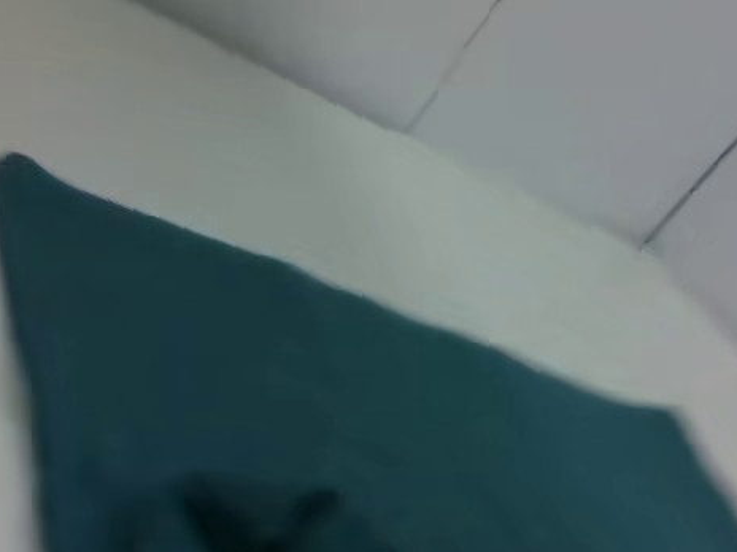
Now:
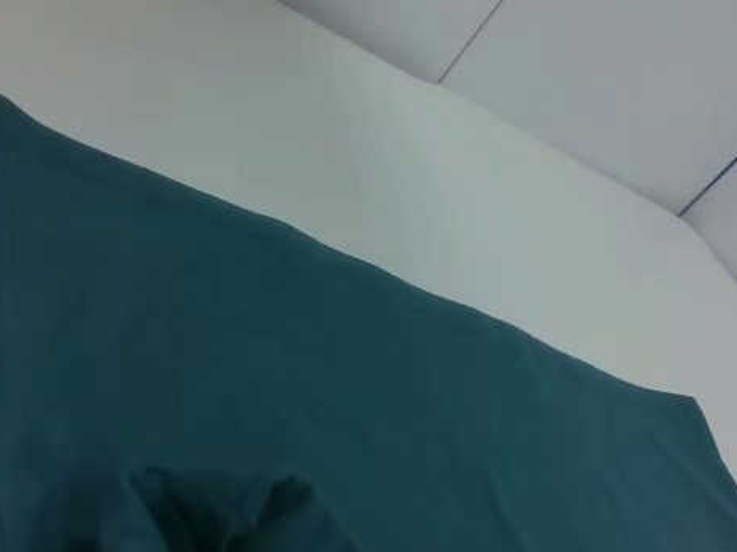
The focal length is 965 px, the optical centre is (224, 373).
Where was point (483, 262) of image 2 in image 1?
[466, 291]
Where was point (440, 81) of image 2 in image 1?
[407, 131]
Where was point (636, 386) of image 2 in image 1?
[617, 398]
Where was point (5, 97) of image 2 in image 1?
[29, 158]
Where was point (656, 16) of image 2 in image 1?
[603, 60]
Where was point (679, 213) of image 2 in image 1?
[642, 242]
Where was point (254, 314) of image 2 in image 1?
[269, 343]
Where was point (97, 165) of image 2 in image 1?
[115, 216]
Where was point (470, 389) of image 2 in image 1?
[469, 404]
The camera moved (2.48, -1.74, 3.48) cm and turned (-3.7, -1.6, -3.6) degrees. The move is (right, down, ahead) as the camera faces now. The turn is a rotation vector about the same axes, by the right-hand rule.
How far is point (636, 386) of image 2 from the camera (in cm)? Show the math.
In image 1: (617, 398)
Lens distortion: small
Without the rotation = (617, 398) rotated by (3.7, 1.6, 3.6) degrees = (648, 361)
Disparity in y = 361 - 386 = -25 px
Pixels from centre = 361 - 373 = -12 px
Depth = (focal length * move down - pixels from centre * move ahead) / disparity = (965 * (-1.74) - (-12) * 3.48) / (-25) = (-1679.1 - (-41.76)) / (-25) = -1637.34 / (-25) = 65.5 cm
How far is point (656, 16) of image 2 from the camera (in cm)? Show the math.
In image 1: (603, 60)
Lens distortion: small
Without the rotation = (603, 60) rotated by (3.7, 1.6, 3.6) degrees = (665, 12)
Disparity in x = 665 - 656 = 9 px, too small to triangulate
Estimated depth: about 91.8 cm
